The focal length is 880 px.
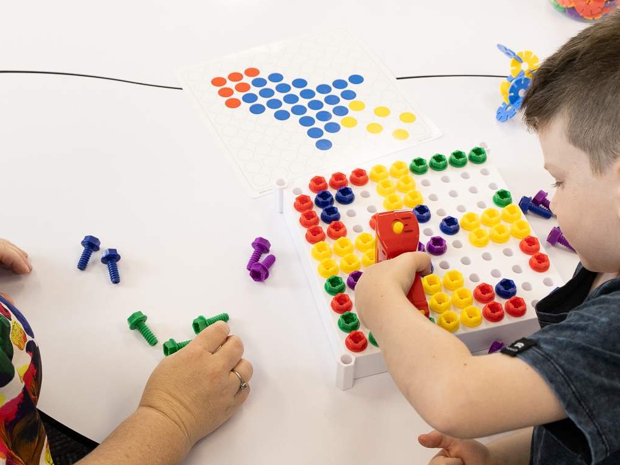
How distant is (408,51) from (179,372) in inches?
27.5

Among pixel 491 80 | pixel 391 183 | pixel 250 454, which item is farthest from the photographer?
pixel 491 80

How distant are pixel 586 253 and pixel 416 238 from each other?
7.0 inches

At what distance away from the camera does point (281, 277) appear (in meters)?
1.08

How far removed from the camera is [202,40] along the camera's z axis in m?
1.40

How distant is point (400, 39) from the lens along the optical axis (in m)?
1.41

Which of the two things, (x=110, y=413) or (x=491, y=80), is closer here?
(x=110, y=413)

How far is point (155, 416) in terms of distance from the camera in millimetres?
882

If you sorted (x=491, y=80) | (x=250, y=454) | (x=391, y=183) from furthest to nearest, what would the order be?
1. (x=491, y=80)
2. (x=391, y=183)
3. (x=250, y=454)

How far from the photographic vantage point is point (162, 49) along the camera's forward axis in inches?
54.3

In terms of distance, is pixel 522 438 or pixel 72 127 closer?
pixel 522 438

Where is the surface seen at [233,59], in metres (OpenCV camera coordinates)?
(-0.12, -0.26, 1.37)

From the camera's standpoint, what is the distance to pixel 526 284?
1.05 m

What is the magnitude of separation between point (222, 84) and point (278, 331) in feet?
1.52

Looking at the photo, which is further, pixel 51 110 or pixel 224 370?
pixel 51 110

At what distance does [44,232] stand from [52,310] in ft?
0.43

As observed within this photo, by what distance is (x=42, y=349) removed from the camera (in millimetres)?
985

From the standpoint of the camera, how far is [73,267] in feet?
3.51

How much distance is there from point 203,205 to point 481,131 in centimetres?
41

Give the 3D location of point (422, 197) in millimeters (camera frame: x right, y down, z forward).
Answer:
(138, -43, 1136)

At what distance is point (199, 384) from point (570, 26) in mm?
883

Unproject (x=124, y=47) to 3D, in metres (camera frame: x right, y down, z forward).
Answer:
(-0.29, -0.29, 1.38)

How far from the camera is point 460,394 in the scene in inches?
32.4
